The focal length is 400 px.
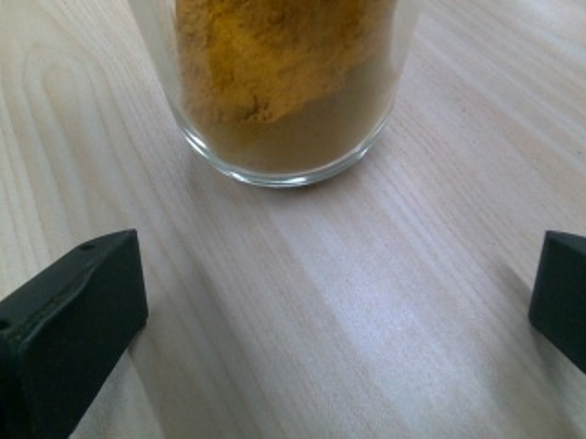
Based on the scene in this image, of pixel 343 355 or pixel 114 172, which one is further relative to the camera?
pixel 114 172

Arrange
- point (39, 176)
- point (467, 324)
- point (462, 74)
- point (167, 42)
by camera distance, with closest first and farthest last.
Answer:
point (167, 42) < point (467, 324) < point (39, 176) < point (462, 74)

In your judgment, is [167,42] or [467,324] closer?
[167,42]

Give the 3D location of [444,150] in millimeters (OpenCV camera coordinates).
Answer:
(57, -26, 148)

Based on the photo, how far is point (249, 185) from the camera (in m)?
0.140

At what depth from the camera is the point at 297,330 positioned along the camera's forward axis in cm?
11.7

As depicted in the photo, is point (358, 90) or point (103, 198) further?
point (103, 198)

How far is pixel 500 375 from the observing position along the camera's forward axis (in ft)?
0.362

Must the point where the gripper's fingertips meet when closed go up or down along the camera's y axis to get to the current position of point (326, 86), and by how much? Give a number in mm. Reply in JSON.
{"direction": "up", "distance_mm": 40}

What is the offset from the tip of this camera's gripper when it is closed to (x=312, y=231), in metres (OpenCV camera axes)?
(-0.005, -0.002, 0.020)

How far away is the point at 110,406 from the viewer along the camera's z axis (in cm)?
10.6

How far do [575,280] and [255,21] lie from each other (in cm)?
8.5

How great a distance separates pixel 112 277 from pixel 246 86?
0.175ft

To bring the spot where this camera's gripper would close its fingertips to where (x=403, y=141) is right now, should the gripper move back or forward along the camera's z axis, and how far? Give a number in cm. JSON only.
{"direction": "forward", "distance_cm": 3.8}

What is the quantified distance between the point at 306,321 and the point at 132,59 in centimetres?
13.3

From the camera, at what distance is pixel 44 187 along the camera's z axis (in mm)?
139

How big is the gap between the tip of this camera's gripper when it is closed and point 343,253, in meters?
0.018

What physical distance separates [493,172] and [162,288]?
122mm

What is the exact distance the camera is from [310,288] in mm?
123

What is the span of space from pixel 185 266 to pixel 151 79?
0.282 ft

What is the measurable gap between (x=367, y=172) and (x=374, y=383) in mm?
71

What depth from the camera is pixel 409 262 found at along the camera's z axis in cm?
12.7

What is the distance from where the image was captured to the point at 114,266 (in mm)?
79

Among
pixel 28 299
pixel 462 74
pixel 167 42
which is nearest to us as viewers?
pixel 28 299

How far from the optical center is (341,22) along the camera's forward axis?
0.087 m

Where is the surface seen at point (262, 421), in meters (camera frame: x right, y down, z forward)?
(-0.008, 0.053, 0.105)

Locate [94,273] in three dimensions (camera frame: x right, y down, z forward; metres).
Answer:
(-0.036, 0.010, 0.072)
